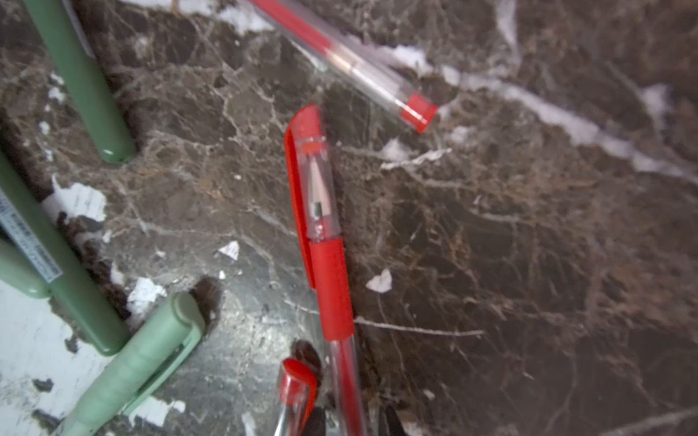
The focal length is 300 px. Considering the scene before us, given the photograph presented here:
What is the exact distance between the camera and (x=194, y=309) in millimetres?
99

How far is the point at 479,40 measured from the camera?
0.086 meters

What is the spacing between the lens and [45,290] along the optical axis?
10.5cm

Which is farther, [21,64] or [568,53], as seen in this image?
[21,64]

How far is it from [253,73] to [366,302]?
7.8cm

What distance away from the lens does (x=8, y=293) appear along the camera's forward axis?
0.380 ft

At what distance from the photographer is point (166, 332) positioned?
0.094 meters

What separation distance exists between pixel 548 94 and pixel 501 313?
6.2 centimetres

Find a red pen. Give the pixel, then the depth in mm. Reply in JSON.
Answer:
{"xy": [332, 286], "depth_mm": 89}

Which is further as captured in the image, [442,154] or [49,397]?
[49,397]

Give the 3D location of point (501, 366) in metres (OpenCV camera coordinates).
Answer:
(0.049, 0.045, 0.094)

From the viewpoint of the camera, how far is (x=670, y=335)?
0.087 metres

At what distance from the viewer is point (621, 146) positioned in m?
0.084

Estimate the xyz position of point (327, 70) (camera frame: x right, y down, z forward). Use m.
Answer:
(-0.007, -0.042, 0.093)

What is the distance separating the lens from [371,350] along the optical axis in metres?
0.099

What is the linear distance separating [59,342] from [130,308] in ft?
0.119

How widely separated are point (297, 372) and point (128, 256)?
0.073 m
